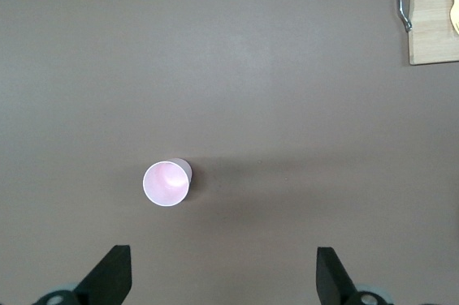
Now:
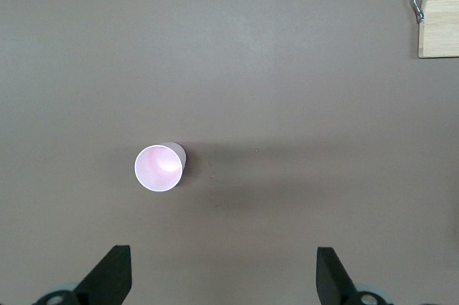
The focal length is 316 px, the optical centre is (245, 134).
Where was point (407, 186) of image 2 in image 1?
[408, 190]
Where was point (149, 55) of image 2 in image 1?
[153, 76]
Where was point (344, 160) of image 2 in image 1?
[345, 167]
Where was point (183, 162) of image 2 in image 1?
[189, 177]
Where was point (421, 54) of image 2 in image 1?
[412, 61]
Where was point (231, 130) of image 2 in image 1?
[234, 143]
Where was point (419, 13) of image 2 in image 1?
[407, 23]
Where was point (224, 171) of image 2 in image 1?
[229, 184]
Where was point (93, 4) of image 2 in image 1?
[98, 31]
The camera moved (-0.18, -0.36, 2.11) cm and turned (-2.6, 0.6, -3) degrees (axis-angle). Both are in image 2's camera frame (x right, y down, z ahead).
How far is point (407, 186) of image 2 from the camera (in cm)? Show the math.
Same point in image 1: (408, 190)
Lens distortion: small
Without the rotation = (408, 190) rotated by (2.6, -0.6, 3) degrees = (400, 183)
Disparity in x = 400 − 407 = -7 px, too small to triangulate
Estimated depth ≈ 58.7 cm
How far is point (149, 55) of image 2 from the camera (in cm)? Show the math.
Same point in image 1: (153, 76)
Lens distortion: small
Without the rotation = (153, 76) rotated by (2.6, -0.6, 3) degrees = (152, 56)
Disparity in x = 152 − 149 = 3 px, too small to triangulate
Estimated depth ≈ 55.1 cm
